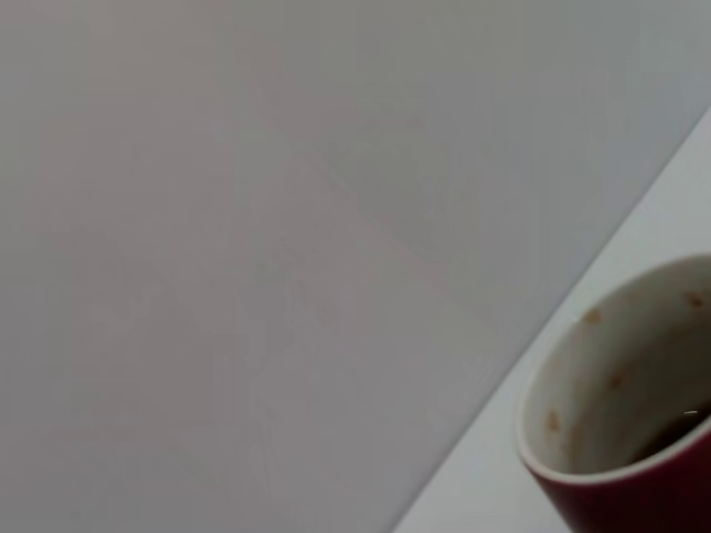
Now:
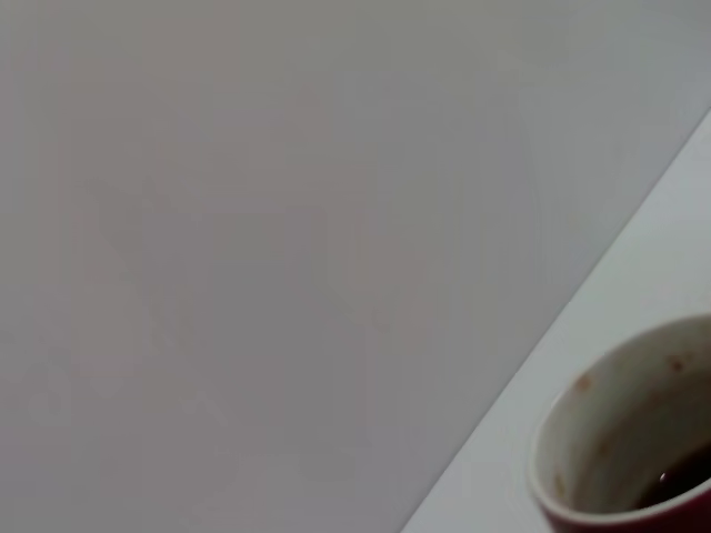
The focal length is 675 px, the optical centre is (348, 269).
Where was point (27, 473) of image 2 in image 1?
[186, 288]
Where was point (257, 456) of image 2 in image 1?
[378, 282]
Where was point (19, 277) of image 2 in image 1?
[161, 115]
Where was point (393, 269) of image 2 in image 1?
[499, 107]
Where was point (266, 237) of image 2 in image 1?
[375, 76]
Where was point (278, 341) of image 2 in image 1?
[391, 177]
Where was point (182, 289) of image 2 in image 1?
[302, 127]
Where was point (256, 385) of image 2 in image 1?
[373, 218]
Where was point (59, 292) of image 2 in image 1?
[196, 130]
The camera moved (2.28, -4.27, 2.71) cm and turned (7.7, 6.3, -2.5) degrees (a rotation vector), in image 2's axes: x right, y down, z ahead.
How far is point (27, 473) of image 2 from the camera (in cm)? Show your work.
Match in image 1: (186, 288)
Lens distortion: small
With the camera's turn undone = (186, 288) rotated by (-7.7, -6.3, 2.5) degrees = (100, 373)
Shift in y = 373 - 473 = -100 px
Pixels from centre = 373 - 269 = 104 px
Depth = (focal length * move down - pixels from centre * move ahead) / shift = (675 * (-4.27) - 104 * 2.71) / (-100) = (-2882.25 - 281.84) / (-100) = -3164.09 / (-100) = 31.6 cm
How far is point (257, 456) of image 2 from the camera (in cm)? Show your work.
Match in image 1: (378, 282)
Lens distortion: small
With the camera's turn undone = (378, 282) rotated by (-7.7, -6.3, 2.5) degrees = (301, 373)
Shift in y = 373 - 456 = -83 px
Pixels from centre = 373 - 269 = 104 px
Depth = (focal length * move down - pixels from centre * move ahead) / shift = (675 * (-4.27) - 104 * 2.71) / (-83) = (-2882.25 - 281.84) / (-83) = -3164.09 / (-83) = 38.1 cm
